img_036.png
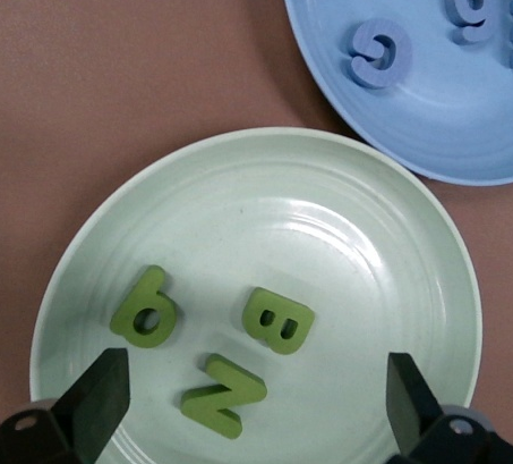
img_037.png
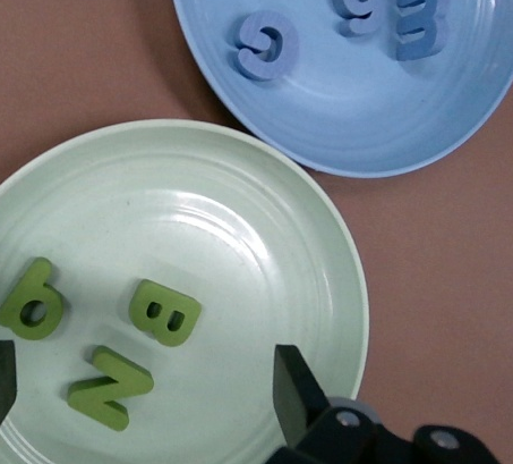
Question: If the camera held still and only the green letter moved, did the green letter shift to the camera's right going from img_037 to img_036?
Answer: yes

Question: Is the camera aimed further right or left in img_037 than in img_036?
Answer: right

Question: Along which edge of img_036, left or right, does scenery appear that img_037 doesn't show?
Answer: left

